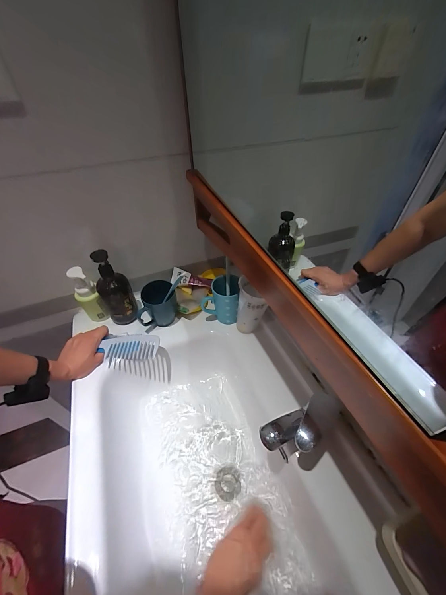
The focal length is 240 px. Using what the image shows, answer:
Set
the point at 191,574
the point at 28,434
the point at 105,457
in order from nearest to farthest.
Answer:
the point at 191,574, the point at 105,457, the point at 28,434

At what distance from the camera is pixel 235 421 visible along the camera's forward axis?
0.613 metres

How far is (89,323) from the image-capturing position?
72.1 cm

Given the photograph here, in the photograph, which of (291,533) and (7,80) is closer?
(7,80)

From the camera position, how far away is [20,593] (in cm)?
30.8

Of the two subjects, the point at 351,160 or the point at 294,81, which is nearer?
the point at 294,81

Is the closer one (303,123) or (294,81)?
(294,81)

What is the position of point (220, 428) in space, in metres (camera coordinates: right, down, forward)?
(-0.005, 0.327, 0.608)

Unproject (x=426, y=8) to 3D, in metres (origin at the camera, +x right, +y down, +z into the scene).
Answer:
(0.393, -0.557, 0.471)

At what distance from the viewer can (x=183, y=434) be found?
1.959 feet

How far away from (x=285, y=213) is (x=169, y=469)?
684mm

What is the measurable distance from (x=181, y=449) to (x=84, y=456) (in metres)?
0.202

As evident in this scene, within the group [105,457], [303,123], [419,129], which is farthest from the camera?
[419,129]

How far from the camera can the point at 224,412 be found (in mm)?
628

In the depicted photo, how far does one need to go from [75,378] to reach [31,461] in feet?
3.101

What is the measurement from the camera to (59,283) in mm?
592

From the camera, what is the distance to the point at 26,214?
499mm

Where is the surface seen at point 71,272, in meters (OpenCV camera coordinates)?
(-0.346, -0.058, 0.558)

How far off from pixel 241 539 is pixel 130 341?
42.7cm

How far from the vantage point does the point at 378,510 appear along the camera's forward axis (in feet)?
1.278

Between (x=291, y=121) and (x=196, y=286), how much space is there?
0.498 metres

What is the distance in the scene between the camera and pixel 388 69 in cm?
55.7

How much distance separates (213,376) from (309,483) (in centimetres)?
31.0
